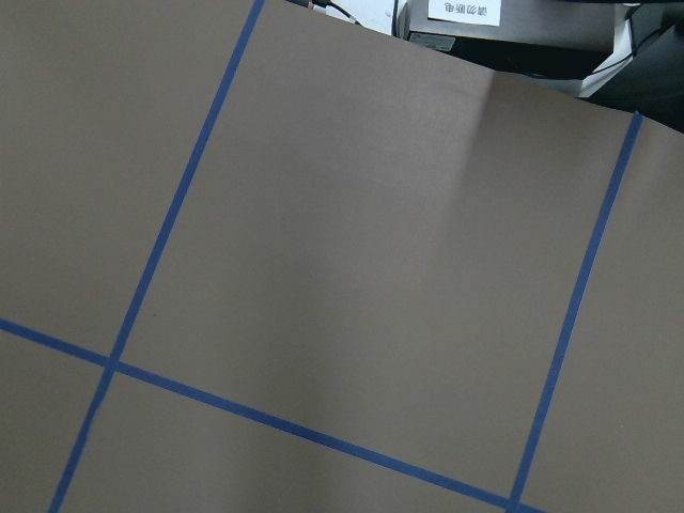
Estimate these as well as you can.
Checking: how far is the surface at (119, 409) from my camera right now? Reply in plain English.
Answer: The surface at (119, 409) sits 464 mm from the camera.
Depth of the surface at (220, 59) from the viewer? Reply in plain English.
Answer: Along the camera's viewing axis, the surface at (220, 59) is 499 mm out.
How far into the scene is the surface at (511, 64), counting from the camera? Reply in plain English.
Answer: The surface at (511, 64) lies at roughly 577 mm from the camera.
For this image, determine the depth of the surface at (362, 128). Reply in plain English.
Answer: The surface at (362, 128) sits 494 mm from the camera.
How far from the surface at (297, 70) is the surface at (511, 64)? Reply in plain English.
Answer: The surface at (511, 64) and the surface at (297, 70) sit about 257 mm from each other.
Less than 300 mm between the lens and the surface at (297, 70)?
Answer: No.
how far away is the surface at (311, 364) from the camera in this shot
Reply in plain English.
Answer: The distance from the camera to the surface at (311, 364) is 471 mm.
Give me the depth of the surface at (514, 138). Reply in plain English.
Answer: The image puts the surface at (514, 138) at a depth of 495 mm.
